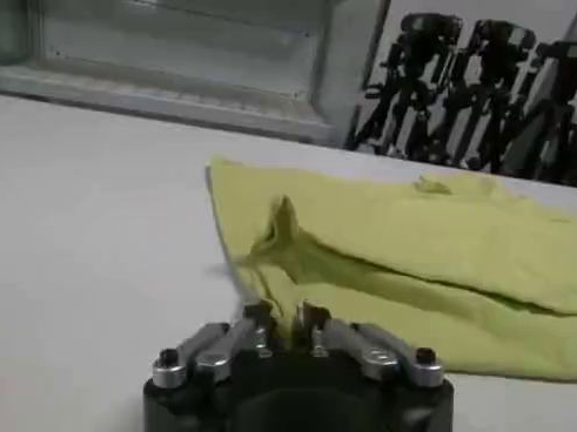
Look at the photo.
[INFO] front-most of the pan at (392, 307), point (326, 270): pan not visible
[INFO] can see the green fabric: Y
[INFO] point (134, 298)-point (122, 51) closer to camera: point (134, 298)
